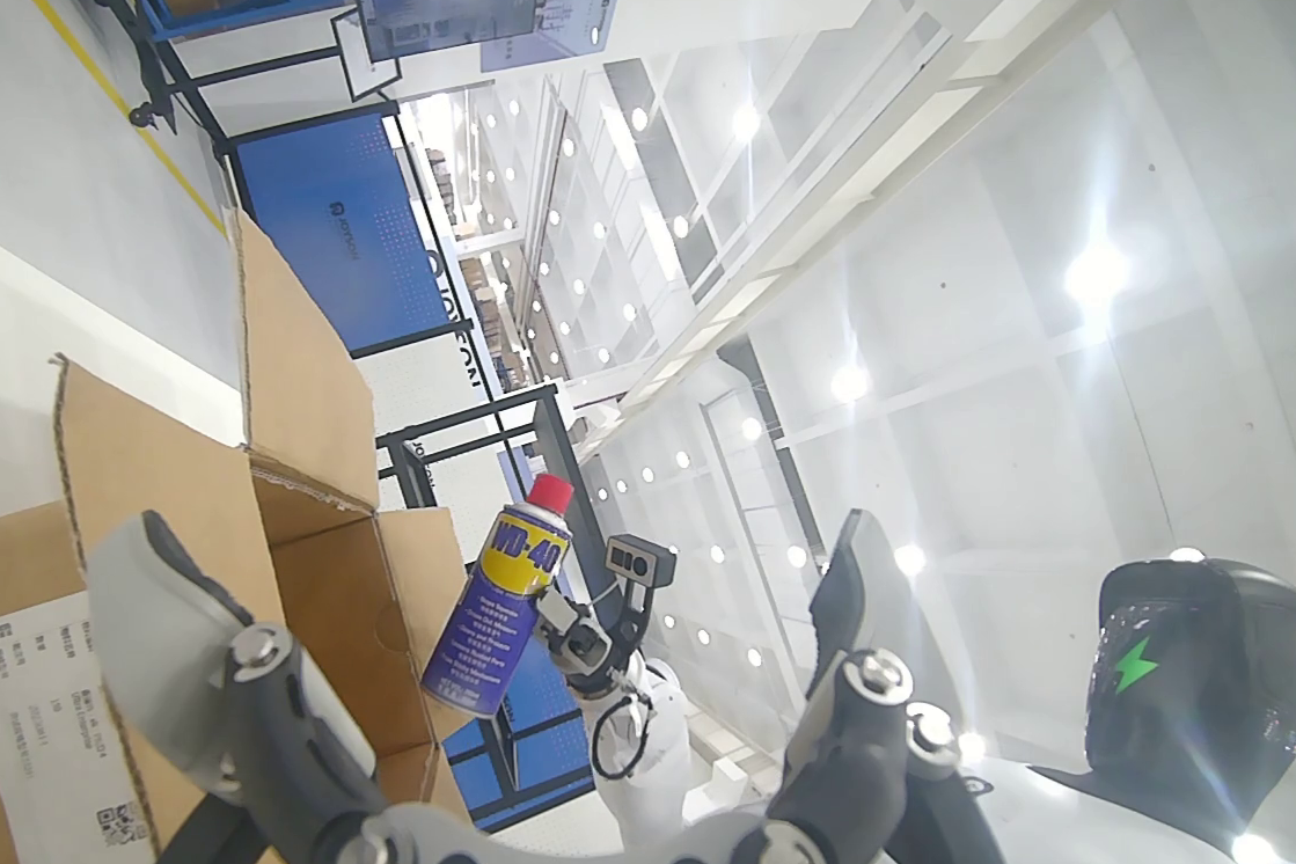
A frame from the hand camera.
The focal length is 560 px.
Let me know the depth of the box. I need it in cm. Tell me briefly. Estimated at 20.3 centimeters.
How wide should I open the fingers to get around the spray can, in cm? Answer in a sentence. I'd put it at 5.8 centimeters.
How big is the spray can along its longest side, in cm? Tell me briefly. 20.0 centimeters end to end.
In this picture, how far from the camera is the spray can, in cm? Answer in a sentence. I'd say 43.3 centimeters.
